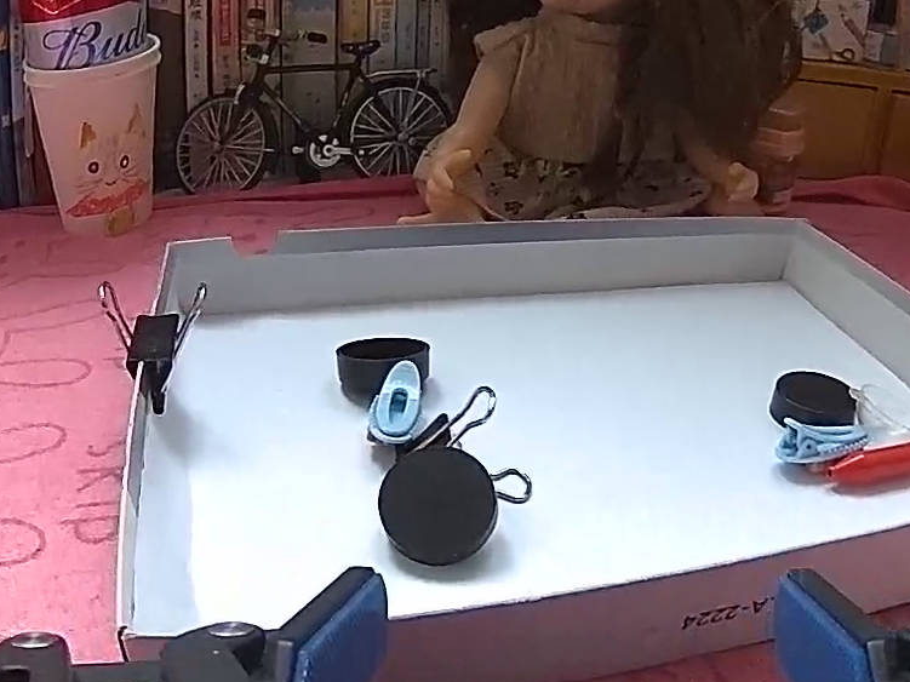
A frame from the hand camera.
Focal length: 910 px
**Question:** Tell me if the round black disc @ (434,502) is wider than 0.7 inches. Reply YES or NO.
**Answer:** YES

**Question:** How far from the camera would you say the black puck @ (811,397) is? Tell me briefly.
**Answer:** Roughly 13.0 inches.

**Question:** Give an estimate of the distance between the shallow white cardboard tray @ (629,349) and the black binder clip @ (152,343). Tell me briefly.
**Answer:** Roughly 7.3 inches in a straight line.

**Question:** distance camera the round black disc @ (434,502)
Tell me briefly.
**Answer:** Maybe 9.6 inches.

